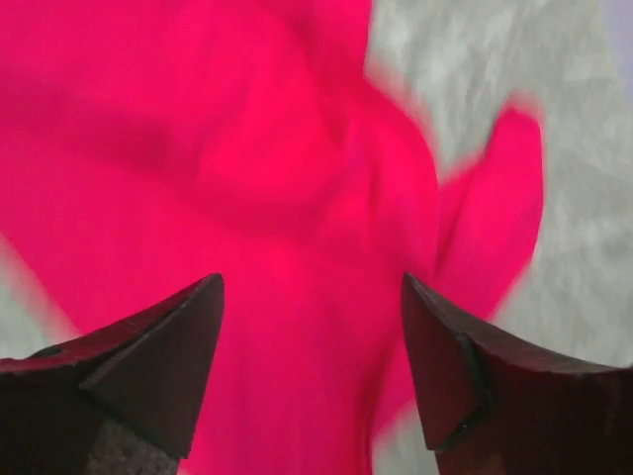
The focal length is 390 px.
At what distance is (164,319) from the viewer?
0.099m

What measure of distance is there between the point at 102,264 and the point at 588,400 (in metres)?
0.273

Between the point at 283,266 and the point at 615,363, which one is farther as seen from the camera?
the point at 615,363

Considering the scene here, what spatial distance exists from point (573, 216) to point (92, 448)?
0.391 meters

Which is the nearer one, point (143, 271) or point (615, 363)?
point (143, 271)

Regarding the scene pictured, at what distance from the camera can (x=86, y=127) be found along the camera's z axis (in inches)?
9.70

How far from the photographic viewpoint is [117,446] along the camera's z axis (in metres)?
0.076

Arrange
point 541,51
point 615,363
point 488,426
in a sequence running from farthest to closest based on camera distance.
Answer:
point 615,363, point 541,51, point 488,426

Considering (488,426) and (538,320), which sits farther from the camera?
(538,320)

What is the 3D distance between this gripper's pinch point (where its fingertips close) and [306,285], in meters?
0.144

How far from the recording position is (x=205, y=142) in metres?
0.266

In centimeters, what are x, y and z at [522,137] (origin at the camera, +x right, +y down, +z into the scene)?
(16.8, -8.3, 32.7)

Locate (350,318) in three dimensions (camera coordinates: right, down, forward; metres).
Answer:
(0.020, 0.064, 0.302)

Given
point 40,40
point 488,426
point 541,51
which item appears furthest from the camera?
point 541,51

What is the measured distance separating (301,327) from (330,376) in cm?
4.8

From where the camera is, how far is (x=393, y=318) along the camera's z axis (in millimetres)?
310

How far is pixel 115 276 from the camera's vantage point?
256mm

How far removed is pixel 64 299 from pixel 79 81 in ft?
0.459

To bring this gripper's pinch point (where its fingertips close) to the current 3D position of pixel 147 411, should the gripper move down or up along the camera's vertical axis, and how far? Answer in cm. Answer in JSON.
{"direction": "down", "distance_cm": 2.2}

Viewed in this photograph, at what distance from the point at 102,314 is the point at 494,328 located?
250mm

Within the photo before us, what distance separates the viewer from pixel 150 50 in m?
0.251

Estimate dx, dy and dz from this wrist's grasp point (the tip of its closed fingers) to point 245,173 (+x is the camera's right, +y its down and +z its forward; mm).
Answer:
(-50, -62, 124)

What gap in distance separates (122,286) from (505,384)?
0.835ft

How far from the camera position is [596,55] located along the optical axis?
1.112 feet

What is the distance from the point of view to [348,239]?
297 millimetres

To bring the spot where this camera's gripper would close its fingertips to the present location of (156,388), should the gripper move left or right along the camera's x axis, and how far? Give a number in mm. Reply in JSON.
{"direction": "left", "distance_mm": 35}

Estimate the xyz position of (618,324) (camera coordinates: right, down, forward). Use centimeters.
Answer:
(28.6, 8.6, 37.4)
